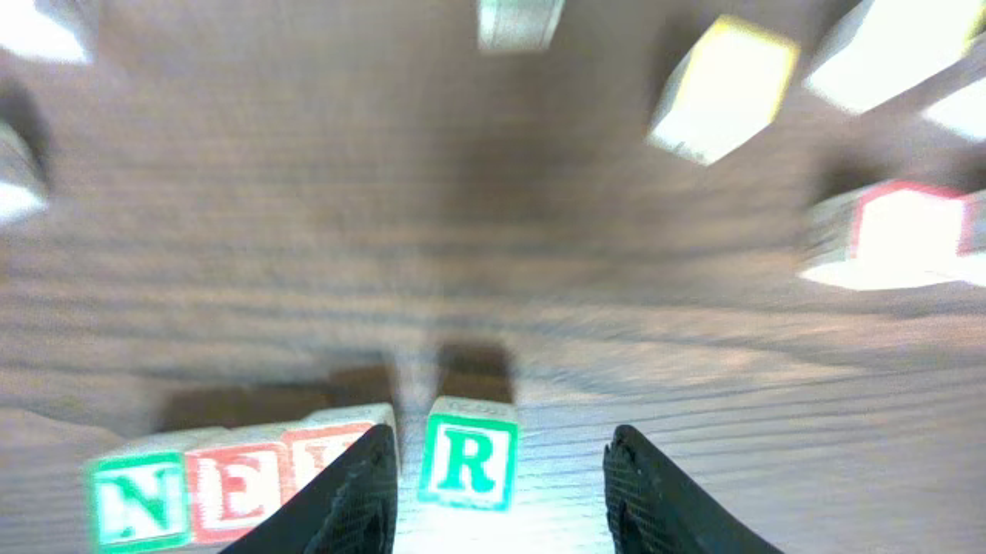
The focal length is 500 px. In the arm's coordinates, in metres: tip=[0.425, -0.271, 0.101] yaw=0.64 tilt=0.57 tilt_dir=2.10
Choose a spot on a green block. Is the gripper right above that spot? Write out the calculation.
Green block: at (473, 428)
Where the gripper would land: (477, 397)
Error right in the picture ≈ -0.002 m
Error up in the picture ≈ -0.008 m
Picture right, in the arm's axes = (cos(yaw), sin(yaw)) = (cos(0.64), sin(0.64)) = (0.802, 0.597)
Picture up, in the arm's axes = (-sin(yaw), cos(yaw)) = (-0.597, 0.802)
Move = error right × picture right + error up × picture up = -0.002 × (0.802, 0.597) + (-0.008) × (-0.597, 0.802) = (0.003, -0.008) m
New position = tip + move = (0.425, -0.271) + (0.003, -0.008) = (0.428, -0.279) m
Distance to move = √(0.003² + (-0.008)²) = 0.009 m
Lined up (within 0.02 m)? 0.009 < 0.02, so yes
